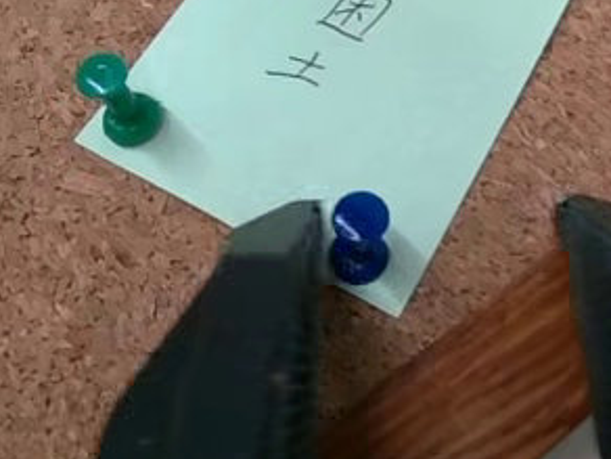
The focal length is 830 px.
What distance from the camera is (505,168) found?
0.369 feet

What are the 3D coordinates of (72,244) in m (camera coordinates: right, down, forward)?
(-0.030, 0.002, 0.111)

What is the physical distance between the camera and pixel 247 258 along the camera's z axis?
0.265 feet

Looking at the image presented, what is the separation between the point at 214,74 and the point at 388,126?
26mm

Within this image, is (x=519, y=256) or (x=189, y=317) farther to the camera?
(x=519, y=256)

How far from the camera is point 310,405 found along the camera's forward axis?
3.00 inches

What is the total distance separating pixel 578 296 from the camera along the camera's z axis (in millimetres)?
91

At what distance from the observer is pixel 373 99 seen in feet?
0.382

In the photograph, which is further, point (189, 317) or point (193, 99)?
point (193, 99)

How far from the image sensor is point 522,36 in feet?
0.391

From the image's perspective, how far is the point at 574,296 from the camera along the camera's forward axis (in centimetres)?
9.4

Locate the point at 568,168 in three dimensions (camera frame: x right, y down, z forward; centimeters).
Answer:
(3.7, -0.8, 11.2)

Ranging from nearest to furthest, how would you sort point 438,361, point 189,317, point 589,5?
point 189,317 < point 438,361 < point 589,5

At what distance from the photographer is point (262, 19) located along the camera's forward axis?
12.2cm

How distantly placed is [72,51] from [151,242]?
0.033 metres

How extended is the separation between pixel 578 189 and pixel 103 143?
2.60 inches

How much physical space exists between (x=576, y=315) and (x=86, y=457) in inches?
2.37
